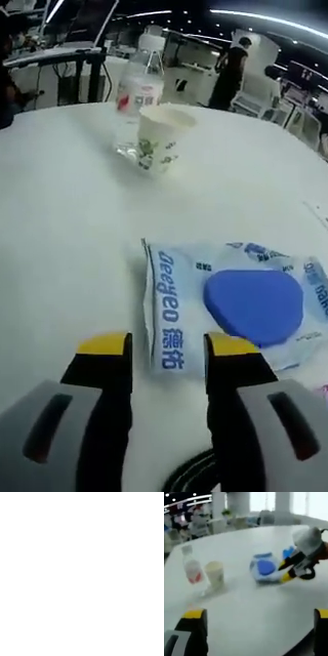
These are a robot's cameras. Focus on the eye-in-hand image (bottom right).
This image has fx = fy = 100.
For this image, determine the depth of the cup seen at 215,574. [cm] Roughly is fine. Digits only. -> 32
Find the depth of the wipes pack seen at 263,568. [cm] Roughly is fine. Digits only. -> 43
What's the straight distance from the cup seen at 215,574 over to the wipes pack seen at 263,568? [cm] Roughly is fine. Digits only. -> 20
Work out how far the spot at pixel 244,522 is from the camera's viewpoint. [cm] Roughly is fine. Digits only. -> 293
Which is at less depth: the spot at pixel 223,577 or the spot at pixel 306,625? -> spot at pixel 306,625
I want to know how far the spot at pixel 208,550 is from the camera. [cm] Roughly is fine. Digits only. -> 68
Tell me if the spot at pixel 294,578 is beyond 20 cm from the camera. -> Yes.
